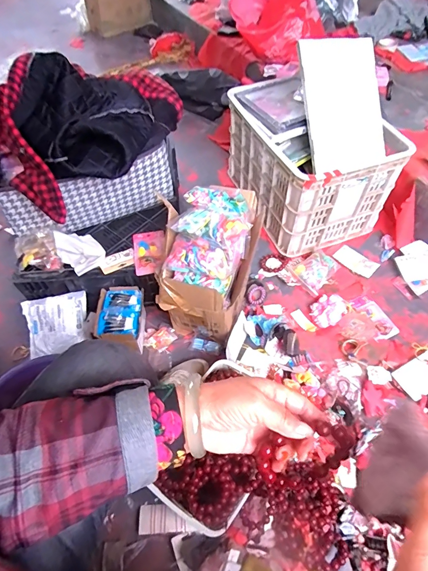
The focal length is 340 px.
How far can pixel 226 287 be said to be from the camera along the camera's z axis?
0.734 m

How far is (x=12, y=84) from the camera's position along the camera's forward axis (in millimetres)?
631

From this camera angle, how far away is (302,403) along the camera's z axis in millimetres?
337

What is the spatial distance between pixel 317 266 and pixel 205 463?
2.076 feet

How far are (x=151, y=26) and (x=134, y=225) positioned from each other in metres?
1.886

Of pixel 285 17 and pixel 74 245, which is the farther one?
pixel 285 17

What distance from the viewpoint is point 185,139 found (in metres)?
1.366

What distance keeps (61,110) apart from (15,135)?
0.402ft

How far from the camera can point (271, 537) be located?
62.7cm

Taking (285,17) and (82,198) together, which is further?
(285,17)

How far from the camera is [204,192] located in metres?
0.761

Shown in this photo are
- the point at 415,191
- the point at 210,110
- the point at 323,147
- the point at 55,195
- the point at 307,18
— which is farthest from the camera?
the point at 210,110

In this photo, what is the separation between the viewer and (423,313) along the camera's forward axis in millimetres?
985

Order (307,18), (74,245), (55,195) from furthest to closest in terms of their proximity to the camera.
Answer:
(307,18) > (74,245) > (55,195)

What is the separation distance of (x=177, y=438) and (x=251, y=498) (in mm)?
480

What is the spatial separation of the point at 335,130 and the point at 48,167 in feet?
2.366

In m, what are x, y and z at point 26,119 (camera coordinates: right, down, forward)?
(-0.392, -0.347, 0.712)

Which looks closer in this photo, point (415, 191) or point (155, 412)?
point (155, 412)

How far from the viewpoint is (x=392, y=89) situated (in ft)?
4.220

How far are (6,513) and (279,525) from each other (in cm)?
53.2

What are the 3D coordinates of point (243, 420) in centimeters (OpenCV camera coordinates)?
(2.6, 11.8, 29.8)

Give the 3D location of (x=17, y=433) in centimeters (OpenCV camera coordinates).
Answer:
(-16.5, 12.4, 28.8)

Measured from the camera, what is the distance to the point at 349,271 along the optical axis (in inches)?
41.25
